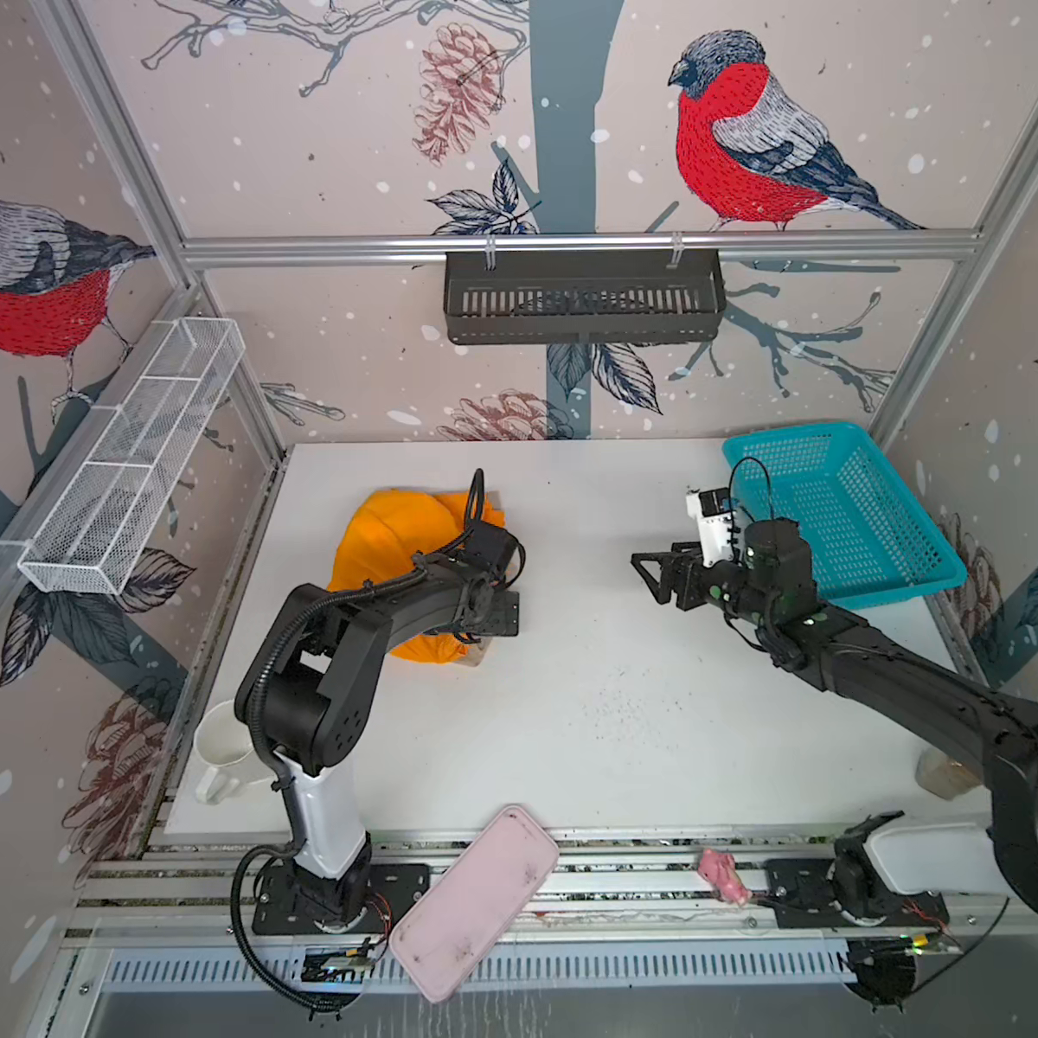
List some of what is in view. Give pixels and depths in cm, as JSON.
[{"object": "small pink crumpled object", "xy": [721, 869], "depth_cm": 72.9}, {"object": "pink flat case", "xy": [445, 941], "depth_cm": 68.5}, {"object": "aluminium horizontal frame bar", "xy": [200, 249], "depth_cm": 93.8}, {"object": "white wire mesh shelf", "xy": [88, 541], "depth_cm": 70.4}, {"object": "black hanging wire basket", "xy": [675, 293], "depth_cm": 95.2}]
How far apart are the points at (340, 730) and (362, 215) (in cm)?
74.4
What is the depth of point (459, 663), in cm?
93.0
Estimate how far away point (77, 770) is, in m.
0.763
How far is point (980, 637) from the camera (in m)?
0.978
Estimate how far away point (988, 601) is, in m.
0.955
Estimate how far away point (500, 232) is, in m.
0.955
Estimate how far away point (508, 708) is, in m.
0.893
